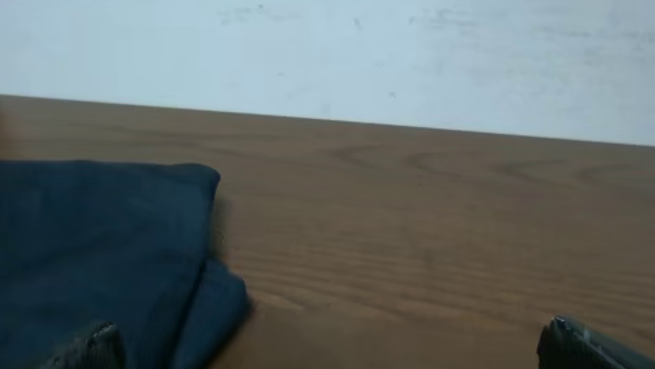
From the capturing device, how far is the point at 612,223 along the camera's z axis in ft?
1.418

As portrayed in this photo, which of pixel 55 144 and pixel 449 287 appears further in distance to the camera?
pixel 55 144

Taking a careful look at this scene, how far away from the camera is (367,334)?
309mm

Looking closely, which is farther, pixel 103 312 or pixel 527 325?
pixel 527 325

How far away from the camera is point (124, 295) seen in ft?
0.767

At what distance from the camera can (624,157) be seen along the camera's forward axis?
1.827 ft

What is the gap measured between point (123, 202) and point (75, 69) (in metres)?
0.419

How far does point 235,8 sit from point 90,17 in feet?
0.649

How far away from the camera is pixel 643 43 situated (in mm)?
529

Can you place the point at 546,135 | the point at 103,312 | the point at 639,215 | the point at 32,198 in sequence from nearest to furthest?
the point at 103,312 → the point at 32,198 → the point at 639,215 → the point at 546,135

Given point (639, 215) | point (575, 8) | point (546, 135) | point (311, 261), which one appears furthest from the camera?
point (546, 135)

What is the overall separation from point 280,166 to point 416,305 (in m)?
0.239

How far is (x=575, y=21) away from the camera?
526mm

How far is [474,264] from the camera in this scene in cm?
37.5

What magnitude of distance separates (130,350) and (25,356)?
1.65 inches

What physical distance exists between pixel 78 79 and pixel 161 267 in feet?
1.614

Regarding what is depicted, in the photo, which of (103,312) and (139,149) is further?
(139,149)

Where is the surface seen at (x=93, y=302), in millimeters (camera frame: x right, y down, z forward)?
(-118, 59, 223)

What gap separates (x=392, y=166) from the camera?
516 millimetres

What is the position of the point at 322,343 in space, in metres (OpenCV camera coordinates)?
(-0.003, 0.108, 0.300)

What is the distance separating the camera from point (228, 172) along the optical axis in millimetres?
490

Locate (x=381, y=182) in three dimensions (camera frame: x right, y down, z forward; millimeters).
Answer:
(59, -2, 485)

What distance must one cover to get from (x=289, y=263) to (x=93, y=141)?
32.9cm
